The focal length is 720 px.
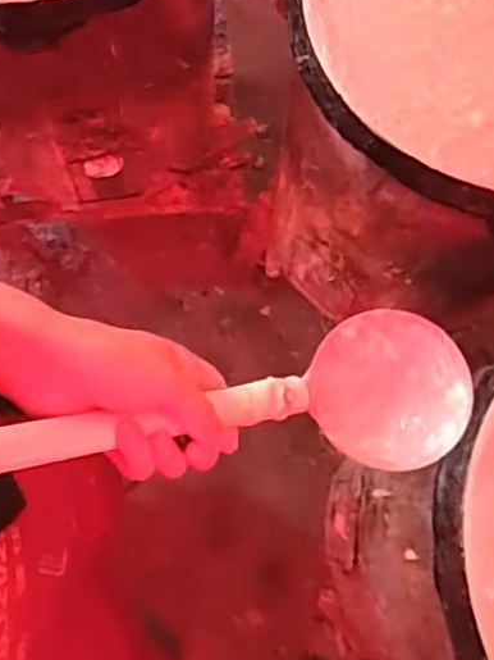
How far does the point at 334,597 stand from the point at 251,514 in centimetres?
37.6

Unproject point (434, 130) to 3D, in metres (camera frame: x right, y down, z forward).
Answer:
(0.151, -0.164, 0.585)

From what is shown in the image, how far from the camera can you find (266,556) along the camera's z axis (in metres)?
1.31

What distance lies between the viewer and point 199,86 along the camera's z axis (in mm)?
927

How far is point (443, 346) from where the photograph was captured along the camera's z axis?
46.6cm

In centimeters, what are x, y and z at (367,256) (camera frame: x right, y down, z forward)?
(12.9, -8.3, 79.5)

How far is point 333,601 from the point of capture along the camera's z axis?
98.0 cm

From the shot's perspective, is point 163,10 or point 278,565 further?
point 278,565

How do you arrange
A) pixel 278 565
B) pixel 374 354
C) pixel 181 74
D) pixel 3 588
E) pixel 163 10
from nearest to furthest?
pixel 3 588 < pixel 374 354 < pixel 163 10 < pixel 181 74 < pixel 278 565

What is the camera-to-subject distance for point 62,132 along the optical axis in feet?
2.76

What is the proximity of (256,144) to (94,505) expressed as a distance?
933mm

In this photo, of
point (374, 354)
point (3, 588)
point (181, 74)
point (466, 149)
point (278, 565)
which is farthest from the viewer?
point (278, 565)

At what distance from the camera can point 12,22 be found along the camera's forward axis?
60.3 centimetres

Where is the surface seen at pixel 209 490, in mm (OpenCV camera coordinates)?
(-73, 279, 1361)

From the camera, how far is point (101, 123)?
2.727ft

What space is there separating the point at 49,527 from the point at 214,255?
0.90m

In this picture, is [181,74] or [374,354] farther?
[181,74]

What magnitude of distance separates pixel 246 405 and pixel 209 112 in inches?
27.04

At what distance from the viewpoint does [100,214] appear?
1074mm

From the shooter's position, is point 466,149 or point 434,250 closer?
point 466,149

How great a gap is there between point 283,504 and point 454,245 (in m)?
0.77

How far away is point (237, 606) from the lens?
1273 mm

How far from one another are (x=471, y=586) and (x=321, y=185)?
409mm
